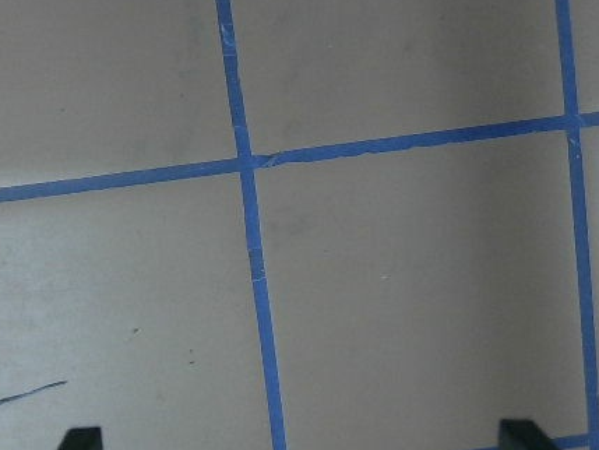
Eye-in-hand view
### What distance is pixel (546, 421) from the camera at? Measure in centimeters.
50.7 cm.

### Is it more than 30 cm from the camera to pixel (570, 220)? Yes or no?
Yes.

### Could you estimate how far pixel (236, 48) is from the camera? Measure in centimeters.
44.7 cm.

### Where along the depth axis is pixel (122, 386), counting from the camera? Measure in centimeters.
47.0 cm.

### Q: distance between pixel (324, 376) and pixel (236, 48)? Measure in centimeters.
24.7 cm.

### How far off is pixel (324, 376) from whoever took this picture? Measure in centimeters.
48.5 cm.

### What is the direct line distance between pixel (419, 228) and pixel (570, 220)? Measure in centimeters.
11.2 cm.

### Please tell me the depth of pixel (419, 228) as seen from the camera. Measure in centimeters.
47.7 cm.

